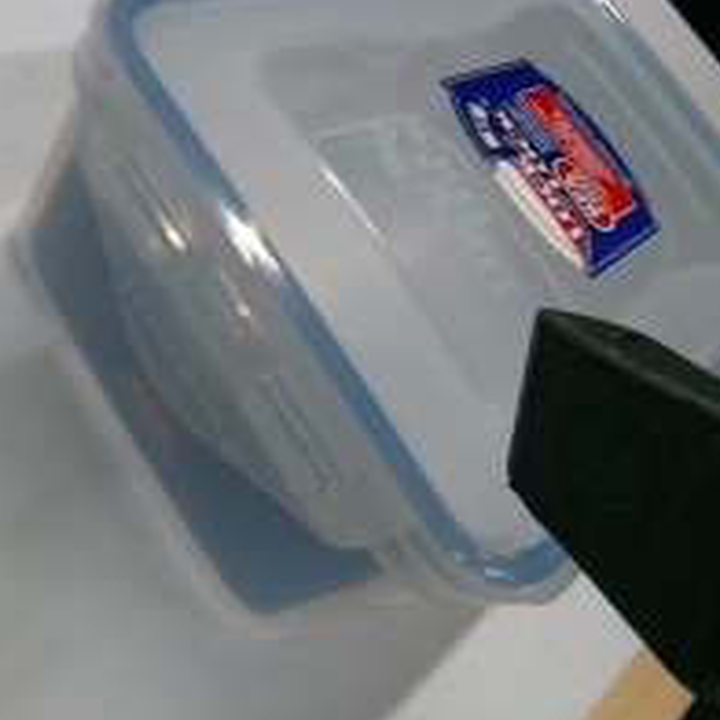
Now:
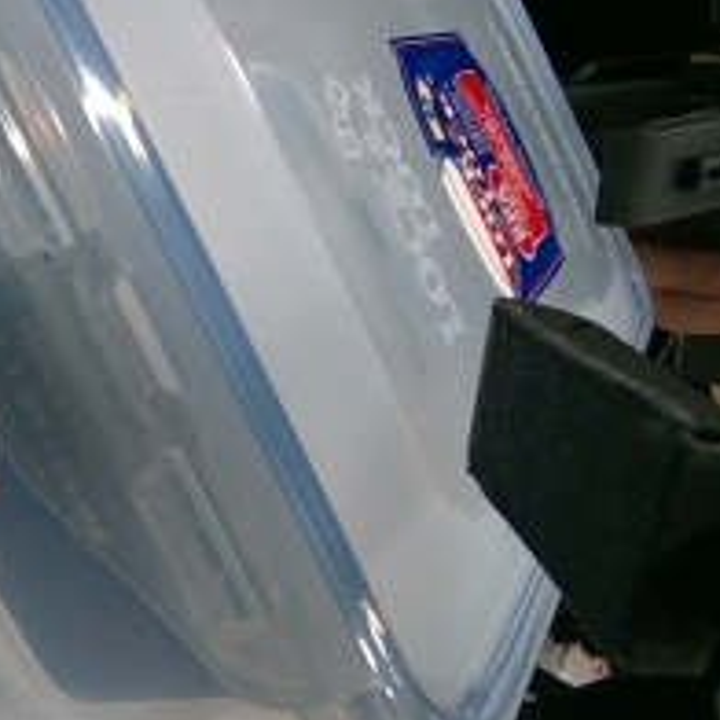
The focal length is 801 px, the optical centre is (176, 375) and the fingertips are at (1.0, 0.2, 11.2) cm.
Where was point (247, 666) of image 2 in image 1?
[330, 518]
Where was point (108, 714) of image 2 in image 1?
[289, 617]
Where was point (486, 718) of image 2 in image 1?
[544, 563]
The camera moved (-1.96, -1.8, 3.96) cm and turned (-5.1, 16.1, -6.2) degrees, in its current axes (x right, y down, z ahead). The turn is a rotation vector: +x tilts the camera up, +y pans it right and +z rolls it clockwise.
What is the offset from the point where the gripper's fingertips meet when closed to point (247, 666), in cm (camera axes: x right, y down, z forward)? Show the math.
Match in image 1: (330, 518)
Lens distortion: small
Without the rotation = (330, 518) rotated by (5.1, -16.1, 6.2) degrees = (91, 447)
Disparity in y = 447 - 666 = -219 px
Pixels from centre = 447 - 375 = 72 px
Depth = (focal length * move down - pixels from centre * move ahead) / disparity = (801 * (-1.8) - 72 * 3.96) / (-219) = (-1441.8 - 285.12) / (-219) = -1726.92 / (-219) = 7.9 cm
Right of the camera = (x - centre x) * depth / focal length = (247 - 176) * 7.9 / 801 = 0.7 cm
Down from the camera = (y - centre y) * depth / focal length = (666 - 375) * 7.9 / 801 = 2.9 cm
Offset = (right, down, depth) - fingertips = (0.7, 2.9, 7.9) - (1.0, 0.2, 11.2) = (-0.3, 2.7, -3.3) cm
If I closed now, would that point be between the fingertips? maybe
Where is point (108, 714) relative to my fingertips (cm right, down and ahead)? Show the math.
Match in image 1: (289, 617)
Lens distortion: small
Without the rotation = (289, 617) rotated by (5.1, -16.1, 6.2) degrees = (40, 540)
Disparity in y = 540 - 714 = -174 px
Pixels from centre = 540 - 375 = 165 px
Depth = (focal length * move down - pixels from centre * move ahead) / disparity = (801 * (-1.8) - 165 * 3.96) / (-174) = (-1441.8 - 653.4) / (-174) = -2095.2 / (-174) = 12.0 cm
Right of the camera = (x - centre x) * depth / focal length = (108 - 176) * 12.0 / 801 = -1.0 cm
Down from the camera = (y - centre y) * depth / focal length = (714 - 375) * 12.0 / 801 = 5.1 cm
Offset = (right, down, depth) - fingertips = (-1.0, 5.1, 12.0) - (1.0, 0.2, 11.2) = (-2.0, 4.9, 0.8) cm
If I closed now, would that point be between the fingertips? no
